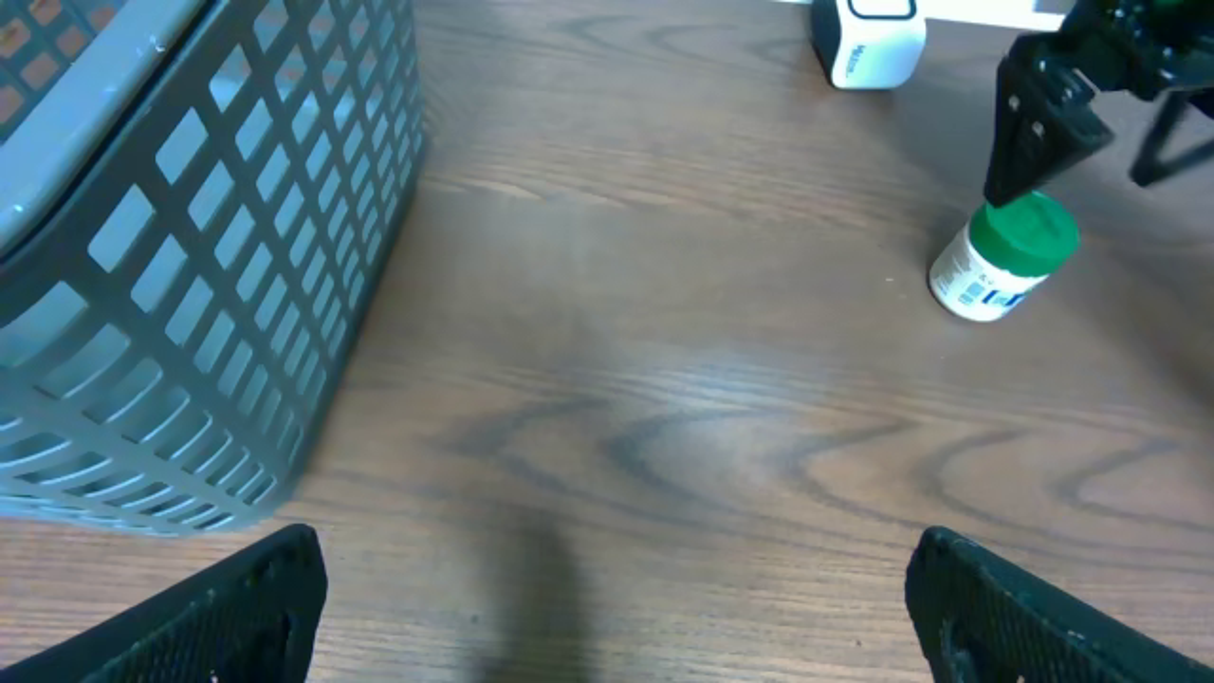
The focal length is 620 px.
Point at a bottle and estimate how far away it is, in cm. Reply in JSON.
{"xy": [1017, 238], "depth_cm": 42.1}
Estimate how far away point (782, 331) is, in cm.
46.6
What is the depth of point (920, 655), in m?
0.360
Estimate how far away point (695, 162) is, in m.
0.550
